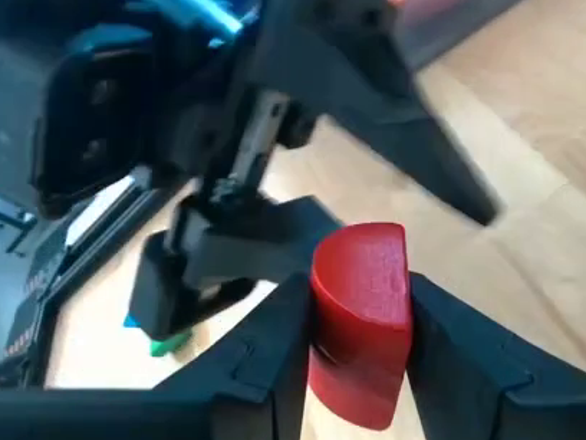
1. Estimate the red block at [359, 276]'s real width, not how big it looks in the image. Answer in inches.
approximately 0.7 in
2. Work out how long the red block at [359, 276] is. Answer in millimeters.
approximately 44 mm
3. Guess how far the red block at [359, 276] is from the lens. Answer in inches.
approximately 3.7 in
